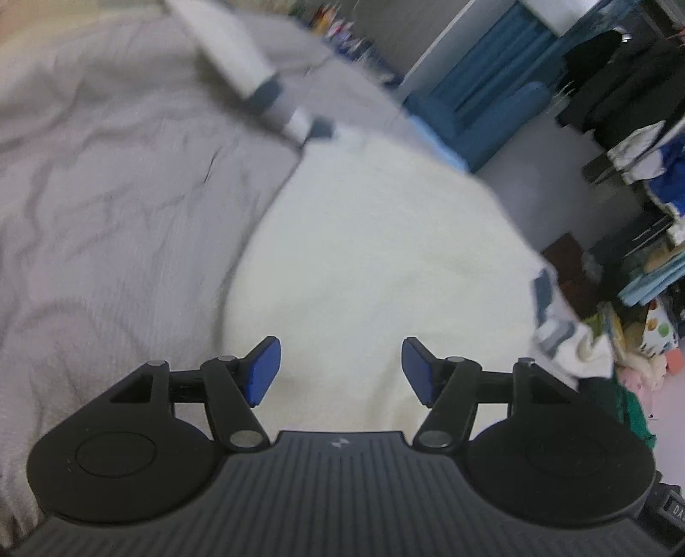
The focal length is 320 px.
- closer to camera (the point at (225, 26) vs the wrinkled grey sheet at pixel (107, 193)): the wrinkled grey sheet at pixel (107, 193)
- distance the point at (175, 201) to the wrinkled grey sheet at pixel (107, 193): 3.4 in
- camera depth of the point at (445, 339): 17.0 in
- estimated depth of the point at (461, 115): 76.1 in
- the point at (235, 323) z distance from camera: 11.9 in
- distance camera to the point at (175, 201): 13.3 in
